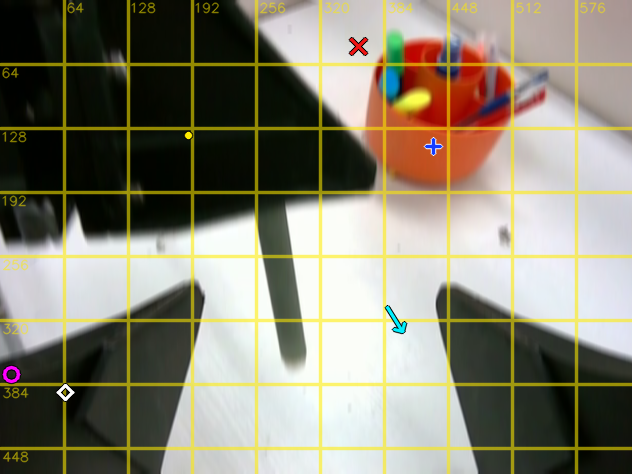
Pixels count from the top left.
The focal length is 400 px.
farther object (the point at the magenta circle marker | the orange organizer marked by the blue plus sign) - the orange organizer marked by the blue plus sign
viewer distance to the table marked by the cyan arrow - 0.363 m
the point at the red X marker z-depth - 0.595 m
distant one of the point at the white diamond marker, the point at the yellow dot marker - the point at the yellow dot marker
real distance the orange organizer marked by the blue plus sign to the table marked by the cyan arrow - 0.177 m
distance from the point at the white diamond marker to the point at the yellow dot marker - 0.065 m
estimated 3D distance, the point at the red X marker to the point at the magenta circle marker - 0.621 m
